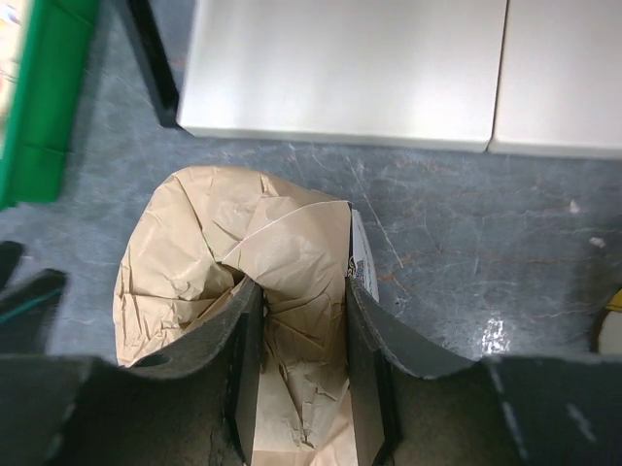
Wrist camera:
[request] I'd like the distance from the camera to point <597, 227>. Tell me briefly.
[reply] The z-distance from the camera to point <597, 227> is 24.2 cm.
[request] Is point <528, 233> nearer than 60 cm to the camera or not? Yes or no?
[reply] Yes
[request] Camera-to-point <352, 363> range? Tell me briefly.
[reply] Point <352, 363> appears at a camera distance of 11.9 cm.
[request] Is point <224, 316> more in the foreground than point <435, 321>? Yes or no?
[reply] Yes
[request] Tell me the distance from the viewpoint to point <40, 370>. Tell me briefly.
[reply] The estimated depth of point <40, 370> from the camera is 3.3 cm.
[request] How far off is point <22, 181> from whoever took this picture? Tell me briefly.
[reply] Relative to the camera, point <22, 181> sits at a depth of 32.4 cm.
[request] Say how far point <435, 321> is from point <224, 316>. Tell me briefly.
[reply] Point <435, 321> and point <224, 316> are 20.1 cm apart.
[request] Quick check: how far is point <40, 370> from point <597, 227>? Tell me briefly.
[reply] Point <40, 370> and point <597, 227> are 29.6 cm apart.
